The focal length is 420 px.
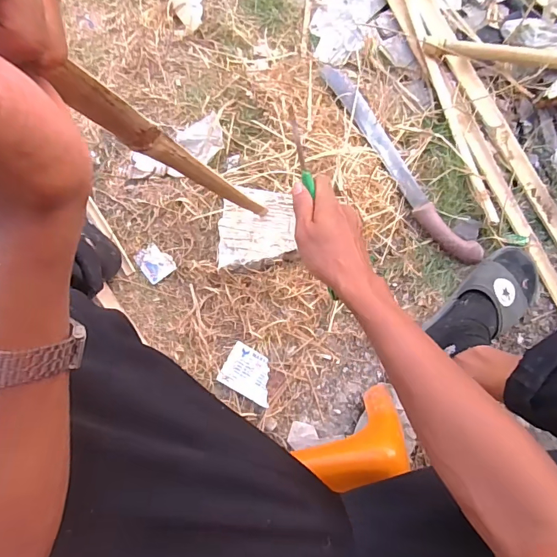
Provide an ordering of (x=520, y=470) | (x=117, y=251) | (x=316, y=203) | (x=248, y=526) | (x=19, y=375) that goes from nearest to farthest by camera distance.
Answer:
(x=19, y=375)
(x=520, y=470)
(x=248, y=526)
(x=316, y=203)
(x=117, y=251)

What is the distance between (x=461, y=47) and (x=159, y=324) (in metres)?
0.688

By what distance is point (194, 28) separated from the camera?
0.753 meters

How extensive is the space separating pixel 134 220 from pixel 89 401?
0.495m

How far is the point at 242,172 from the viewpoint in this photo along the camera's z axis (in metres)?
0.696

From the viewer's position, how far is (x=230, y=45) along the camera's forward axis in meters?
0.751

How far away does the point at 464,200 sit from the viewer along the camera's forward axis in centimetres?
70.3

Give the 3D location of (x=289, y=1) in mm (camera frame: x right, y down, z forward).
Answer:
(21, -487, 767)

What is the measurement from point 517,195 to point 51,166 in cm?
76.2

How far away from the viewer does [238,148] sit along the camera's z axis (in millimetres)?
719

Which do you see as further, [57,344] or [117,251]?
[117,251]

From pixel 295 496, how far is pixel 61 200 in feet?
0.954

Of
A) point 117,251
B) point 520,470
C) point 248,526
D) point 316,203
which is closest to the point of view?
point 520,470

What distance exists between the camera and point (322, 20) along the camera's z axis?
76.4cm

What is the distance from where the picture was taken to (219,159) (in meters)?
0.715

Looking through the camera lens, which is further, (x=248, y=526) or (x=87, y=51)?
(x=87, y=51)

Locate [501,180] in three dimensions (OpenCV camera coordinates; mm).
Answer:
(380, -166, 705)

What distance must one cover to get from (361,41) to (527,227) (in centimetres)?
43.2

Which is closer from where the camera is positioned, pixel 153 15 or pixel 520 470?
pixel 520 470

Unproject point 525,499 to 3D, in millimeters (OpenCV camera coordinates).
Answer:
(160, 143, 259)

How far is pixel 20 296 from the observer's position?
0.175m

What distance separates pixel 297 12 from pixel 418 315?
0.572 meters

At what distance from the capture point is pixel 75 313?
12.09 inches
